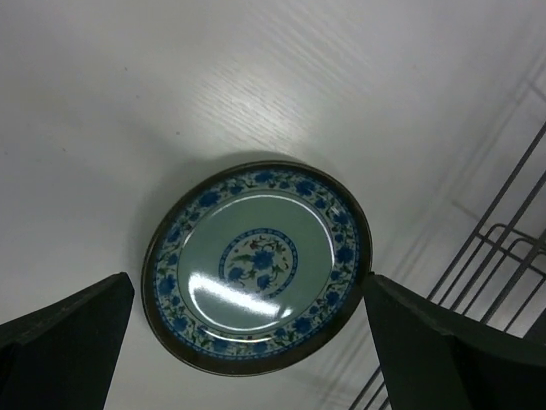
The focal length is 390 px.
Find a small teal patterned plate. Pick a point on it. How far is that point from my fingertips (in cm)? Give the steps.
Where the fingertips would meet: at (245, 280), depth ~ 14.9 cm
Small teal patterned plate: at (258, 260), depth ~ 25.4 cm
Ahead = object depth - fingertip depth = 25.4 - 14.9 = 10.5 cm
Right of the fingertips ~ 0.3 cm
Down from the fingertips ~ 0.0 cm
Straight-line distance = sqrt(ahead**2 + right**2 + down**2) = sqrt(10.5**2 + 0.3**2 + 0.0**2) = 10.5 cm
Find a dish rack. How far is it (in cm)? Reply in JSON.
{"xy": [494, 246], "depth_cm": 30.7}
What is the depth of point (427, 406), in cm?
9.3
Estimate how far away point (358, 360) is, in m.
0.319
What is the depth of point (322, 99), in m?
0.228
